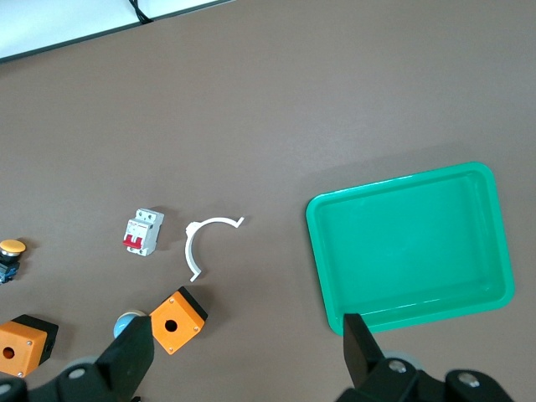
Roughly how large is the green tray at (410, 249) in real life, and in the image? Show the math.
Actual size: about 33.1 cm
Edges: (317, 268), (504, 231)
Apparent size = sqrt((504 - 317)^2 + (268 - 231)^2) = 191 px
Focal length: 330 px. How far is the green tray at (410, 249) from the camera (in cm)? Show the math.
Distance = focal length * actual size / apparent size = 330 * 33.1 / 191 = 57.2 cm
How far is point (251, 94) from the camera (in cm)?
59.6
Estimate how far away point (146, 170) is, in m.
0.615
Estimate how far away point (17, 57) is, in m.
0.614
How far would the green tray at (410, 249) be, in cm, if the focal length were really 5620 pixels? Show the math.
Distance = focal length * actual size / apparent size = 5620 * 33.1 / 191 = 973.9 cm
